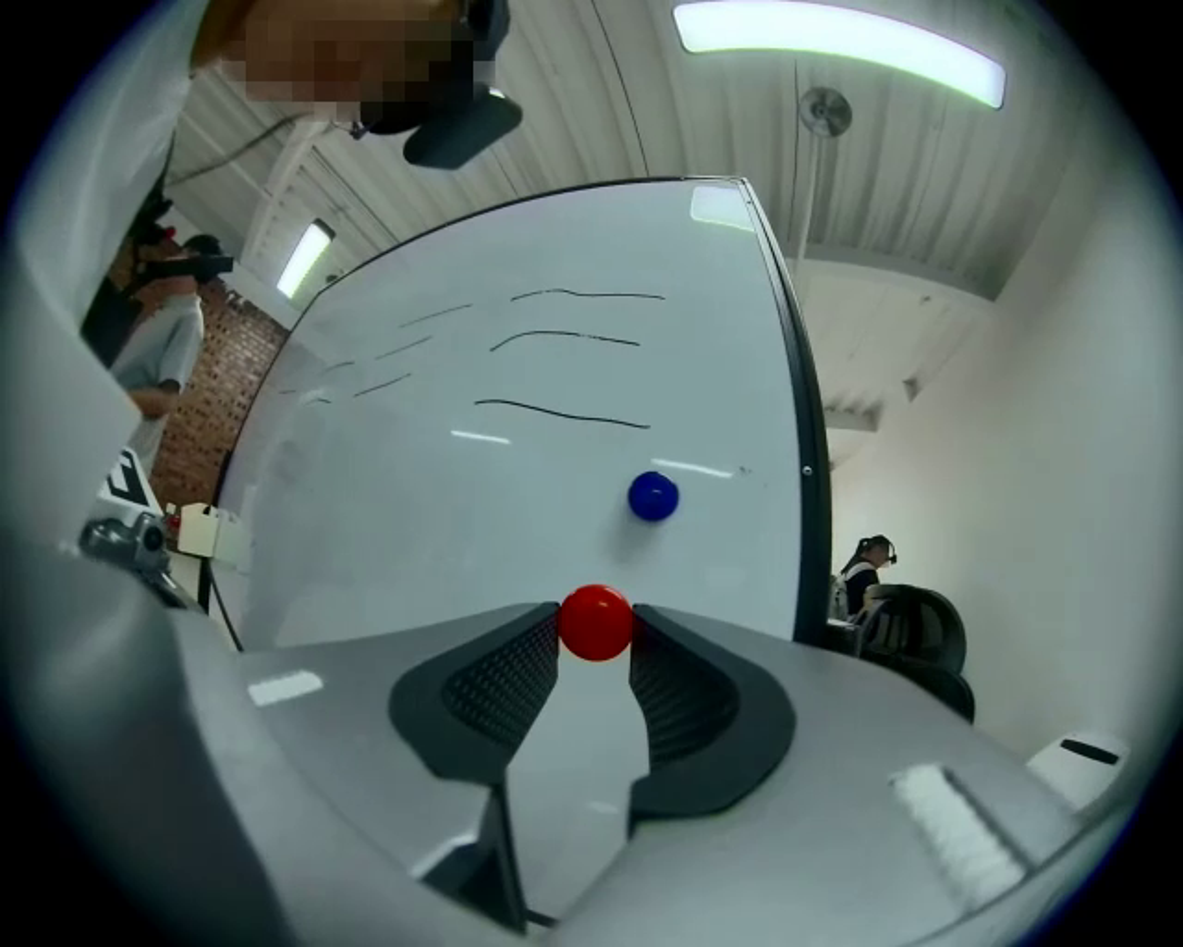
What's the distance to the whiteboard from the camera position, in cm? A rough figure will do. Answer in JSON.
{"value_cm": 18}
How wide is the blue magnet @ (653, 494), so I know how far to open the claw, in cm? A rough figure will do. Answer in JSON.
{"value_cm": 3}
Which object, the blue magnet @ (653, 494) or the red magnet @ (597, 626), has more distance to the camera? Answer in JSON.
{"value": "blue magnet"}
